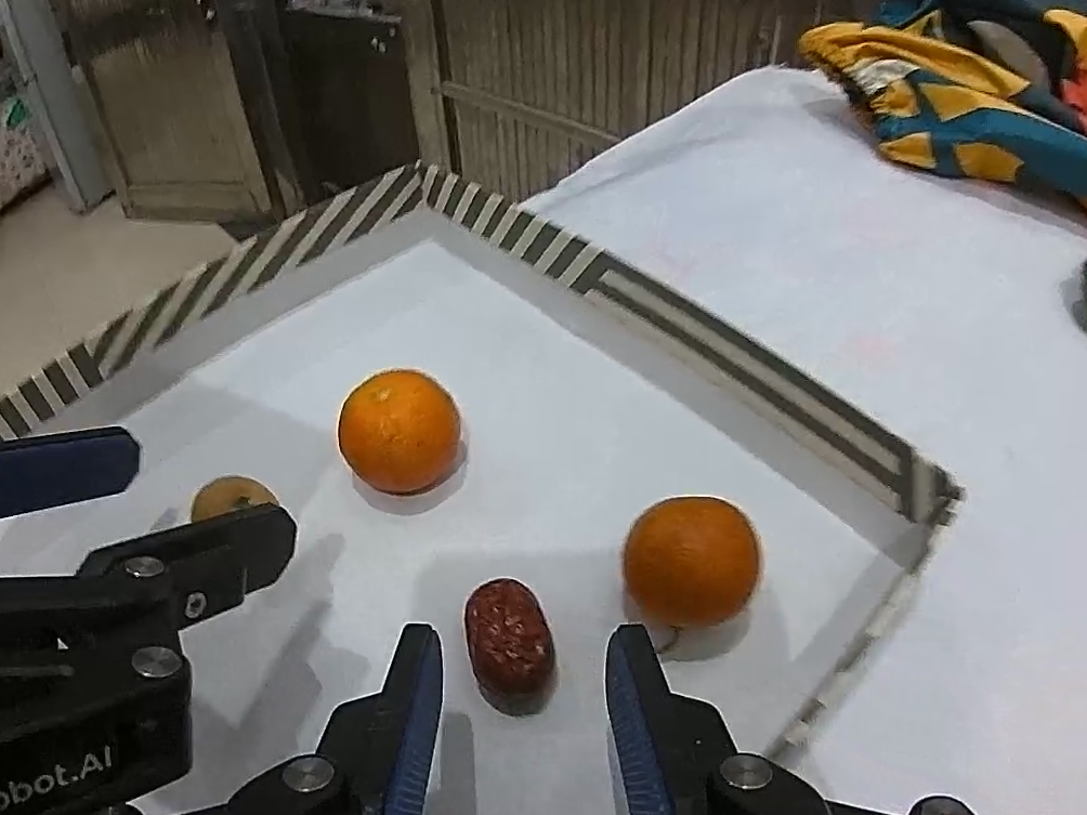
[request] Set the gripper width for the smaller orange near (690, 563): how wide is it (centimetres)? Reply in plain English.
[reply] The smaller orange near (690, 563) has a width of 3.3 centimetres.
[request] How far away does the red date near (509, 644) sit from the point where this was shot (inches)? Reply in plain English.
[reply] The red date near (509, 644) is at a depth of 5.6 inches.
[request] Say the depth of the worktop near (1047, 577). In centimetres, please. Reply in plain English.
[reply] Looking through the camera, the worktop near (1047, 577) is about 15.5 centimetres away.
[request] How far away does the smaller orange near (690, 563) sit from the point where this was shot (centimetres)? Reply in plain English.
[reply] Looking through the camera, the smaller orange near (690, 563) is about 13.7 centimetres away.
